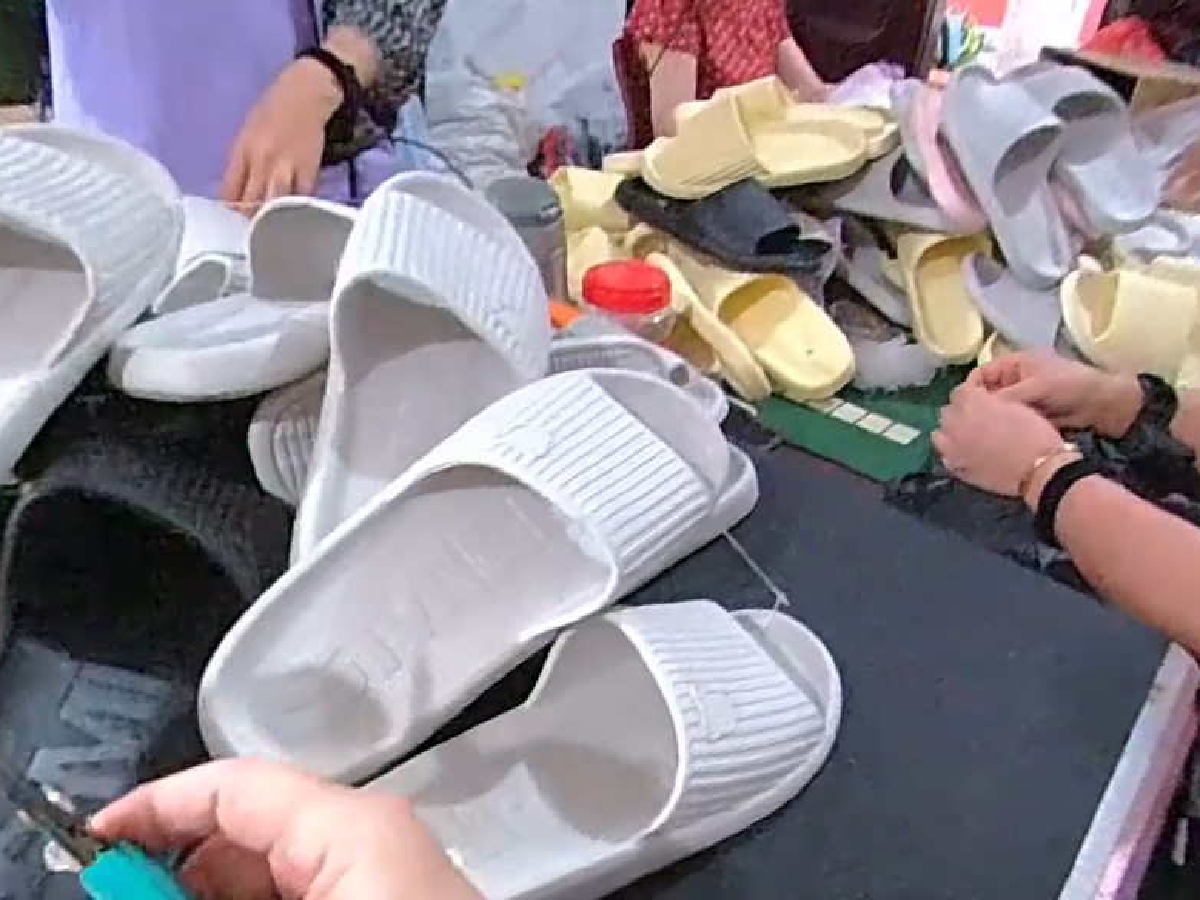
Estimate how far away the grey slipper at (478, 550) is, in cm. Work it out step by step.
Opposite edges: (206, 748), (699, 402)
True size across the line of sight ≈ 26.7 cm
Size in pixels = √((699 - 206)² + (748 - 402)²) = 602 px
Focal length ≈ 880 px
Distance from the camera = focal length × true size / size in pixels = 880 × 26.7 / 602 = 39.0 cm
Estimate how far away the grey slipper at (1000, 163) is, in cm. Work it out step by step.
Opposite edges: (969, 68), (1067, 273)
True size across the line of sight ≈ 26.5 cm
Size in pixels = √((1067 - 969)² + (273 - 68)²) = 227 px
Distance from the camera = focal length × true size / size in pixels = 880 × 26.5 / 227 = 102.7 cm
